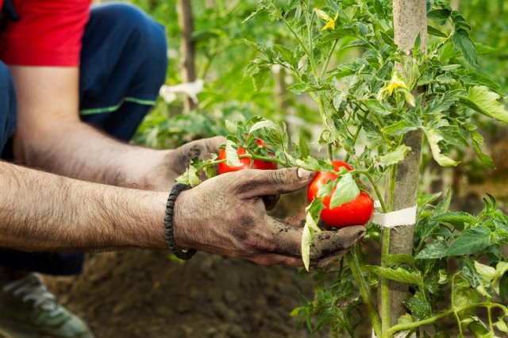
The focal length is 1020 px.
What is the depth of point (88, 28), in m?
1.530
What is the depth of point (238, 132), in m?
1.012
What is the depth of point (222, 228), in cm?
100.9
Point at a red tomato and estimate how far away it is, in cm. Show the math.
Position in the image: (345, 209)
Opposite edges: (314, 177), (364, 224)
Size in pixels = sqrt((364 - 314)^2 + (224 - 177)^2) = 69 px
Real size: about 6.6 cm
Depth = focal length * real size / size in pixels = 1020 * 6.6 / 69 = 97.6 cm
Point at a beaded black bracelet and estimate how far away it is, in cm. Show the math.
Position in the image: (170, 223)
Opposite edges: (173, 186), (178, 257)
Size in pixels = sqrt((178 - 173)^2 + (257 - 186)^2) = 71 px
Real size: about 7.3 cm
Depth = focal length * real size / size in pixels = 1020 * 7.3 / 71 = 104.9 cm
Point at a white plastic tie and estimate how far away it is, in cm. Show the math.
Position in the image: (394, 217)
Opposite edges: (371, 220), (415, 217)
Size in pixels = sqrt((415 - 371)^2 + (220 - 217)^2) = 44 px
Real size: about 4.5 cm
Depth = focal length * real size / size in pixels = 1020 * 4.5 / 44 = 104.3 cm
